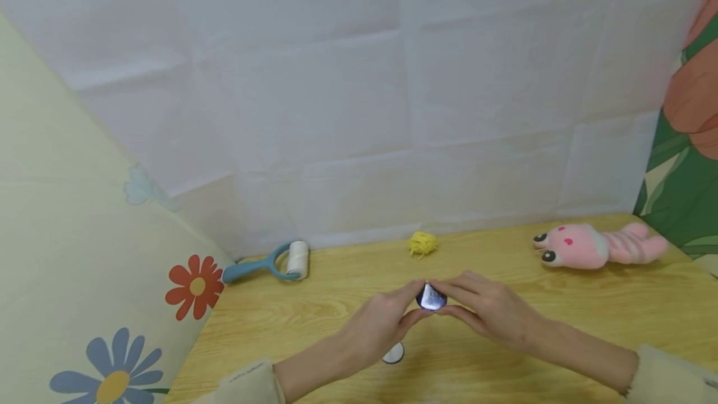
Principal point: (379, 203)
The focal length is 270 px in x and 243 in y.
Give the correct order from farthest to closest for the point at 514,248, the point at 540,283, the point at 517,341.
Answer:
the point at 514,248
the point at 540,283
the point at 517,341

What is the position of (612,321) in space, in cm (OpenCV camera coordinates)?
(39.6, 22.3, 46.5)

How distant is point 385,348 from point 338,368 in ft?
0.19

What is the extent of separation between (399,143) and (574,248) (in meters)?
0.41

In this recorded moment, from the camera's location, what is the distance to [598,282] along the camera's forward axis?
526 mm

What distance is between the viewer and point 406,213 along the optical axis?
0.65 metres

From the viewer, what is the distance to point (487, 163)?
22.83 inches

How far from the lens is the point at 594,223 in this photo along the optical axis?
2.153 ft

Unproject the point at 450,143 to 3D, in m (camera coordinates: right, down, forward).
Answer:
(0.140, -0.131, 0.546)

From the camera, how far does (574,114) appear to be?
0.53m

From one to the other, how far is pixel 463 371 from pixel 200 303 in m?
0.54

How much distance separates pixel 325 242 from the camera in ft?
2.31

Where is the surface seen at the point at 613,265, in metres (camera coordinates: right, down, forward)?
(0.467, 0.138, 0.546)

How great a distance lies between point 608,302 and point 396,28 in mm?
626

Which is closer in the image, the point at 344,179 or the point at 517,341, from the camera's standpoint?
the point at 517,341

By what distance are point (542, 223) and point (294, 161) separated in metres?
0.61

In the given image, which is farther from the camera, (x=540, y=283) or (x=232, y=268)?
(x=232, y=268)

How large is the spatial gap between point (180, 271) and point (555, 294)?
73.3cm

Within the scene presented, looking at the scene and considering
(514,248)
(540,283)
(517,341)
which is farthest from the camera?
(514,248)

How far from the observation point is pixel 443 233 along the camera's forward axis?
0.69 metres

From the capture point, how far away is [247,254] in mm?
721

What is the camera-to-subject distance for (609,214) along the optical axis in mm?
653

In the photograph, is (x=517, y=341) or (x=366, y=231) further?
(x=366, y=231)
